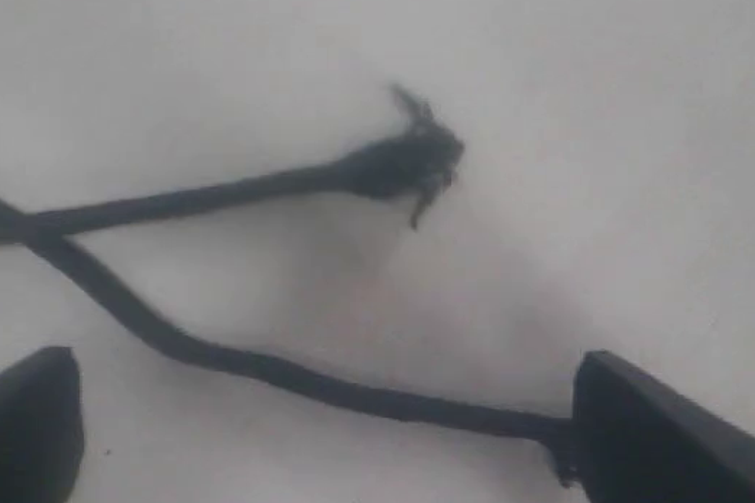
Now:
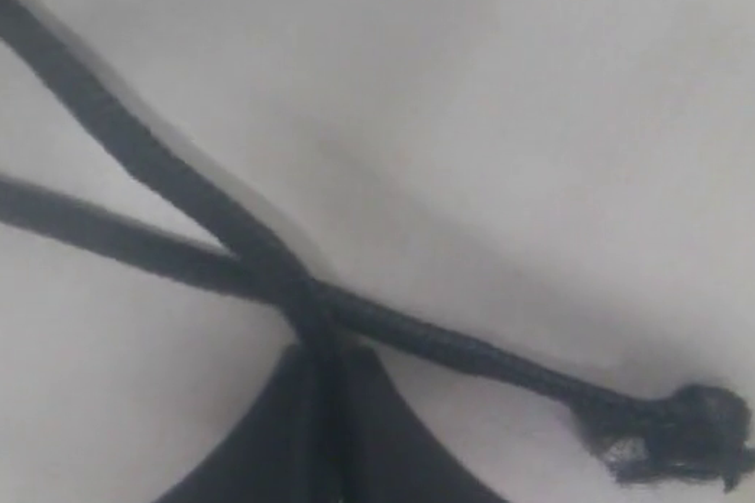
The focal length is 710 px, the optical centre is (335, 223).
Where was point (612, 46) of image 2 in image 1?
[512, 307]
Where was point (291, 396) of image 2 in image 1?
on the gripper
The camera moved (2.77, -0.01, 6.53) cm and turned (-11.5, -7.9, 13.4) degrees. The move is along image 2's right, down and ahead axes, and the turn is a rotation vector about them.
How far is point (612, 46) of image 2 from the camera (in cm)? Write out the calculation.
Same point in image 1: (512, 307)
Lens distortion: small
With the camera's turn undone = (512, 307) rotated by (11.5, 7.9, -13.4) degrees = (619, 108)
Shift in y = 108 - 46 = 62 px
Pixels from centre = 108 - 223 = -115 px
Depth = (focal length * move down - pixels from centre * move ahead) / shift = (710 * (-0.01) - (-115) * 6.53) / 62 = (-7.1 - (-750.95)) / 62 = 743.85 / 62 = 12.0 cm
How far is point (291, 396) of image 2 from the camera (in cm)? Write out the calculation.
Same point in image 1: it moves with the camera, so can't triangulate
Estimated depth ≈ 9.6 cm
